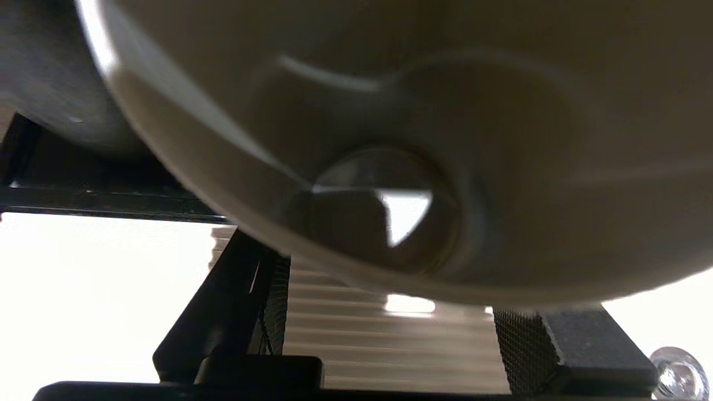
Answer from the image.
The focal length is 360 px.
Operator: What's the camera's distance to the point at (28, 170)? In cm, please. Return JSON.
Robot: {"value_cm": 15.4}
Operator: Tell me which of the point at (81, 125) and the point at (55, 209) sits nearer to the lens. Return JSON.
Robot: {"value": "point at (81, 125)"}
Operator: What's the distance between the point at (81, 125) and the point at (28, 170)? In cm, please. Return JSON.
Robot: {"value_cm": 5.7}
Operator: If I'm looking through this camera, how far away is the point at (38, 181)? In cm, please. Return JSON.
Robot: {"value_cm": 15.3}
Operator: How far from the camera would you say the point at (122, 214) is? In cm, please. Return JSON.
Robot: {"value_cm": 15.1}
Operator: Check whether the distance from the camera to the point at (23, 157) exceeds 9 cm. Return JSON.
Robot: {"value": true}
